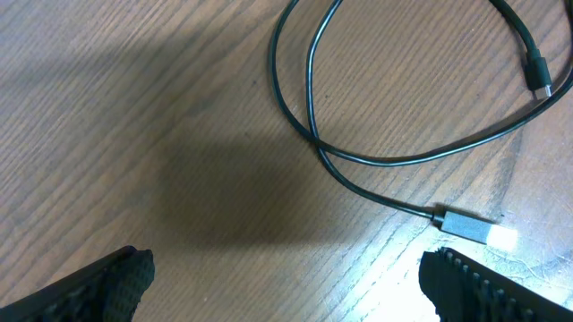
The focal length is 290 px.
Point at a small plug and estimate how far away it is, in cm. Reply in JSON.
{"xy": [538, 77], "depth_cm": 18.1}
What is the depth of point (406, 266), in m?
0.184
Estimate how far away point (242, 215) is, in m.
0.201
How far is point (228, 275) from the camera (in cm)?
19.8
